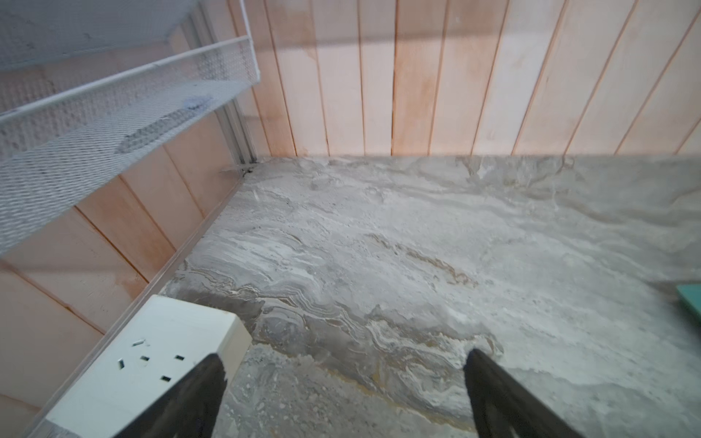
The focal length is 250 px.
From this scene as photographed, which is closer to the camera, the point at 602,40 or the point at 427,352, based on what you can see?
the point at 427,352

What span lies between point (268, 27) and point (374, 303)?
403mm

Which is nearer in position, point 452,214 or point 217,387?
point 217,387

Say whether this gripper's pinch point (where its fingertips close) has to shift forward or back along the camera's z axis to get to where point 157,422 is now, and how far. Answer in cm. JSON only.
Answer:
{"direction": "back", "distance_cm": 3.1}

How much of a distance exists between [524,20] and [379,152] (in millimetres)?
249

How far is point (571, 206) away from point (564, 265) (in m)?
0.10

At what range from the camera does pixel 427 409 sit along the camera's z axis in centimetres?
16.6

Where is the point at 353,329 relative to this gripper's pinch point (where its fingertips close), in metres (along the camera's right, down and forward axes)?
(0.009, 0.033, 0.117)

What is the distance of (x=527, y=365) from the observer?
0.583ft

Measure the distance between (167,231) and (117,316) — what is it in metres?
0.11

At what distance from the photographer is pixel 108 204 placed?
0.28 meters

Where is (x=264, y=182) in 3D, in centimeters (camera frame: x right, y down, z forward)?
(-12.8, -6.5, 39.6)

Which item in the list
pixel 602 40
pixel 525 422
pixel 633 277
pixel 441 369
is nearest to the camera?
pixel 525 422

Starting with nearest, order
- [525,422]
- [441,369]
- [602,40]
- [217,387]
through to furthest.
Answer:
[525,422]
[217,387]
[441,369]
[602,40]

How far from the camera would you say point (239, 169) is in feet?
1.44

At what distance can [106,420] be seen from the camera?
146 mm

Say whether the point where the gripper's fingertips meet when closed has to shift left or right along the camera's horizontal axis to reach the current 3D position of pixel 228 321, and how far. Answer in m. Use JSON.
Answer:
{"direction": "left", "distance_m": 0.086}

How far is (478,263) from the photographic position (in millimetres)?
242

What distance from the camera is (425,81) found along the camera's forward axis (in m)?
0.38

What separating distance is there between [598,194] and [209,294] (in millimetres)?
464

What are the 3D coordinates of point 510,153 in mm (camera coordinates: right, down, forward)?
(286, -116, 417)

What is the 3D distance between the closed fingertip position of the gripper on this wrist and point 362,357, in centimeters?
11.2

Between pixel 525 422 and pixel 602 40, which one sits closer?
pixel 525 422

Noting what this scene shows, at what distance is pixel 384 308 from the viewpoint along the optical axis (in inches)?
8.69

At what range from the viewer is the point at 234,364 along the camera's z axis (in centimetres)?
19.2

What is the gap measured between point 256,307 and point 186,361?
7.5 cm

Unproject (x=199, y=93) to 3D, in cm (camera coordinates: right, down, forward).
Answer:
(-14.8, -12.8, 25.2)
